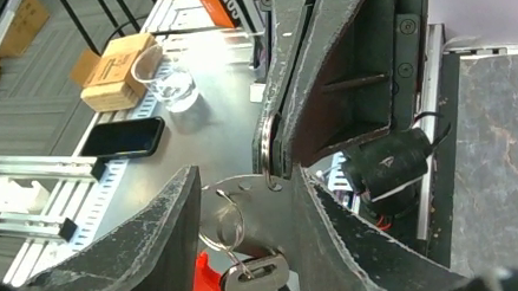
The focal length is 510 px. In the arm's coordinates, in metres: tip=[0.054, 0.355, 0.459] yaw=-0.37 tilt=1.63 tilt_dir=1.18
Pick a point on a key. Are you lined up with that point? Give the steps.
Key: pixel (248, 289)
Where the gripper would land, going straight down: (258, 202)
Error right in the picture ≈ -0.012 m
Error up in the picture ≈ -0.017 m
Picture right, in the arm's axes = (cos(yaw), sin(yaw)) = (cos(-0.37), sin(-0.37)) = (0.932, -0.362)
Picture up, in the arm's axes = (-sin(yaw), cos(yaw)) = (0.362, 0.932)
Move = error right × picture right + error up × picture up = -0.012 × (0.932, -0.362) + (-0.017) × (0.362, 0.932) = (-0.017, -0.011) m
Target = tip + move = (0.054, 0.355) + (-0.017, -0.011) = (0.037, 0.344) m
Distance to move = √((-0.017)² + (-0.011)²) = 0.02025 m
Lined up (within 0.02 m)? 0.02025 ≥ 0.02, so no
